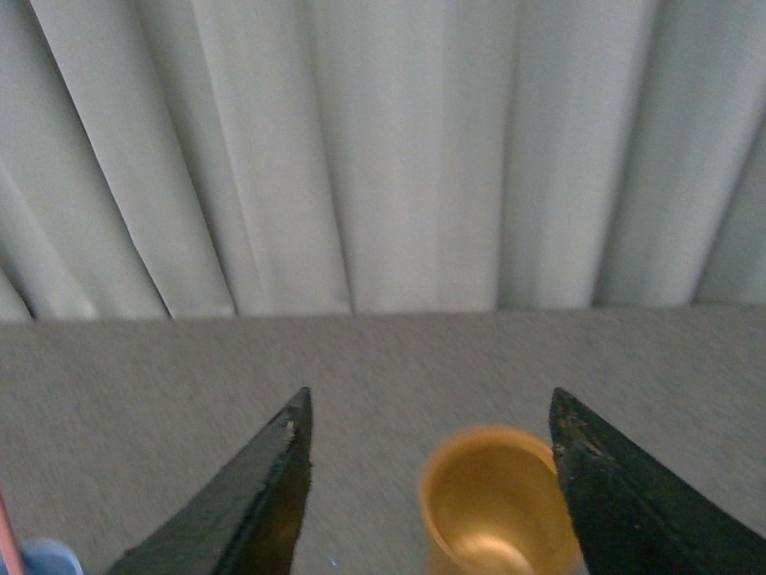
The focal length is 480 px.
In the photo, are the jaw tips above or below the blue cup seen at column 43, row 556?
above

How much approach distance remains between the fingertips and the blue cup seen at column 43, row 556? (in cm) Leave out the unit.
7.1

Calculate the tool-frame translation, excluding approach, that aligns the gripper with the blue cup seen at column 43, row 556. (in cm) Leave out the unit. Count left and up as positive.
[18.8, -17.6]

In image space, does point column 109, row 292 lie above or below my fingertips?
above

